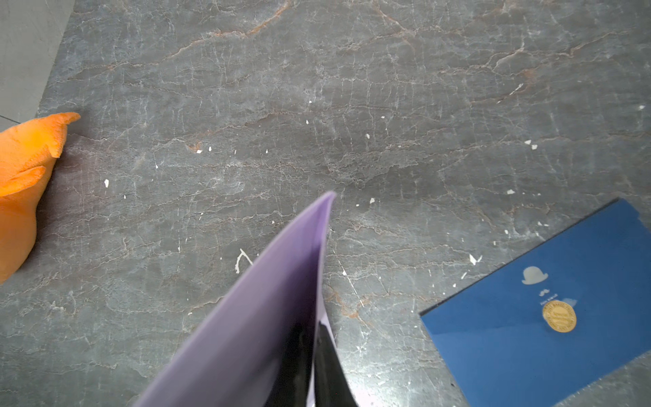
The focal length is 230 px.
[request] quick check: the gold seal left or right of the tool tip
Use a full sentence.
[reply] The gold seal lies to the gripper's right.
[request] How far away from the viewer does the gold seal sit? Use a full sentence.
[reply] In camera coordinates, the gold seal has a depth of 0.208 m.
